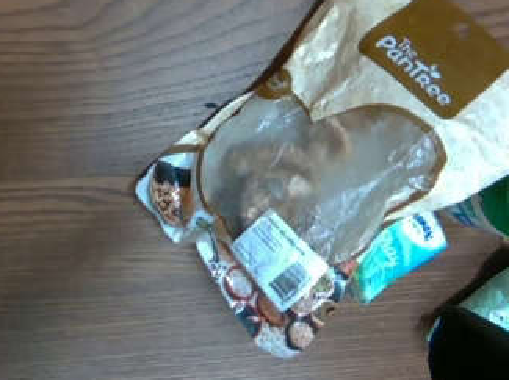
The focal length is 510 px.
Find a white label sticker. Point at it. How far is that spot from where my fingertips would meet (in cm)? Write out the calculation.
Where the fingertips would meet: pixel (180, 328), depth ≈ 9.5 cm
White label sticker: pixel (285, 266), depth ≈ 29.0 cm
Ahead = object depth - fingertip depth = 29.0 - 9.5 = 19.5 cm
Right of the fingertips ≈ 5.8 cm
Down from the fingertips ≈ 3.4 cm
Total distance = √(ahead² + right² + down²) = √(19.5² + 5.8² + 3.4²) = 20.6 cm
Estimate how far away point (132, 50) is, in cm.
33.1
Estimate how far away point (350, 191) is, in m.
0.291
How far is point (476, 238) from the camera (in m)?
0.373
